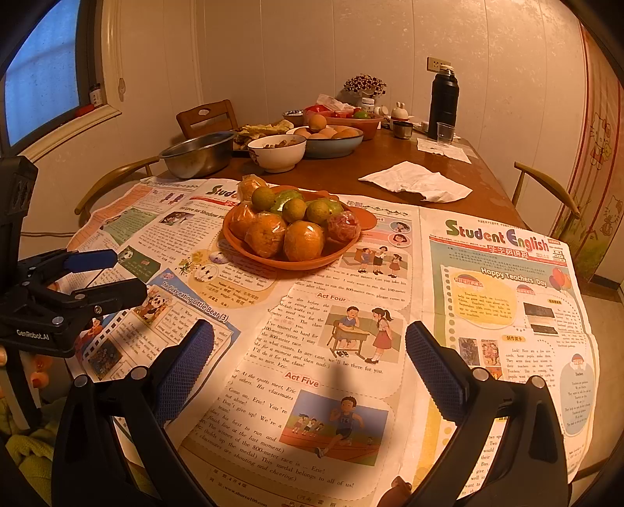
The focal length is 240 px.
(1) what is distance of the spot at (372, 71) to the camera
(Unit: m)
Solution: 0.879 m
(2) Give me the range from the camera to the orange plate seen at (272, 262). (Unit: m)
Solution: 0.205 m
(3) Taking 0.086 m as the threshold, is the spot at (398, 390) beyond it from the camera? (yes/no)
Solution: yes
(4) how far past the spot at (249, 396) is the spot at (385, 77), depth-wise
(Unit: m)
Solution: 0.738 m
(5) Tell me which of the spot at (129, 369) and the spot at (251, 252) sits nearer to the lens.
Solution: the spot at (129, 369)
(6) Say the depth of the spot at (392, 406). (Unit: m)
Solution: 0.130 m
